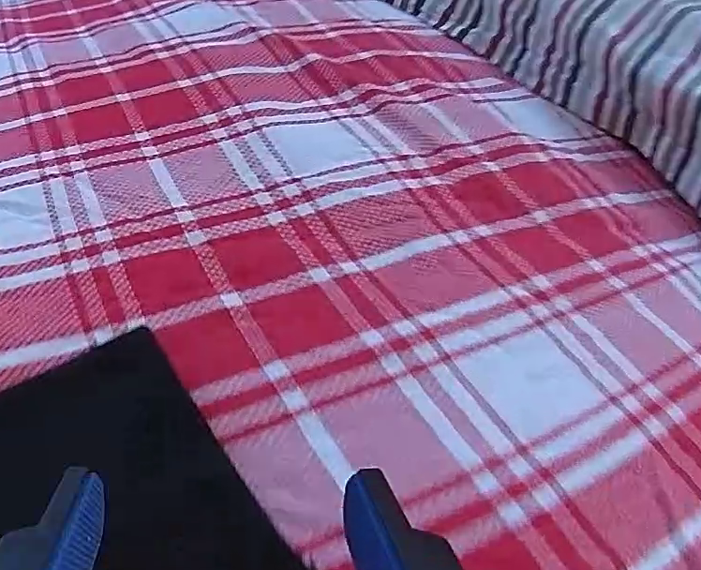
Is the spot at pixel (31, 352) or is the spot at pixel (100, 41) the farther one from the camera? spot at pixel (100, 41)
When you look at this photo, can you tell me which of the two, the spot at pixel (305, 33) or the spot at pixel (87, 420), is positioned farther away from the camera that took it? spot at pixel (305, 33)
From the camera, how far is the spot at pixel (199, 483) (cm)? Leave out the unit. 16.4
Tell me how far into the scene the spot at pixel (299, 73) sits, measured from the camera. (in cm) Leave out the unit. 33.9
